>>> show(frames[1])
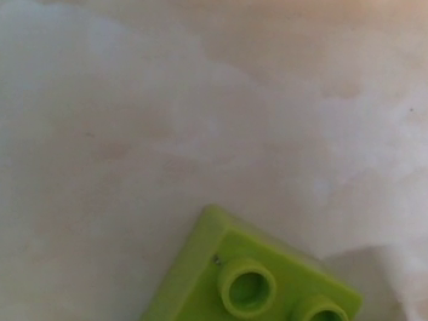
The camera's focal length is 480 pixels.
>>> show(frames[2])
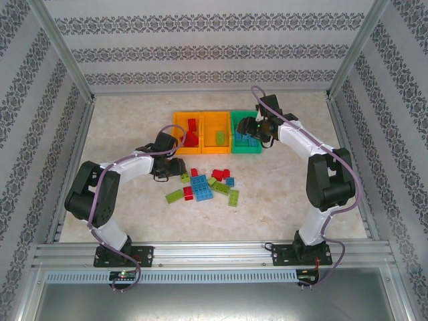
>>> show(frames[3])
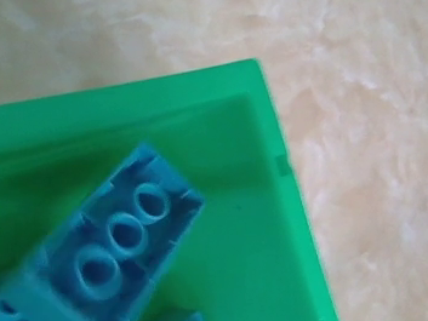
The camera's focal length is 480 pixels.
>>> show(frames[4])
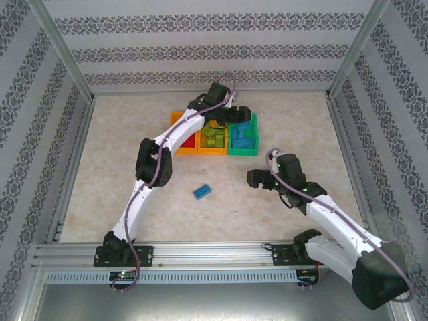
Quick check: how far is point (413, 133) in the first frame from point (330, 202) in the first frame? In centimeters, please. 2.5
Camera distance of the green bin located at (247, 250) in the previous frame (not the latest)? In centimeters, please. 17.0
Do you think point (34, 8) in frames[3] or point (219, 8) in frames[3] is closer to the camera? point (34, 8) in frames[3]
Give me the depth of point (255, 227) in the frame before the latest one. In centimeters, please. 16.4
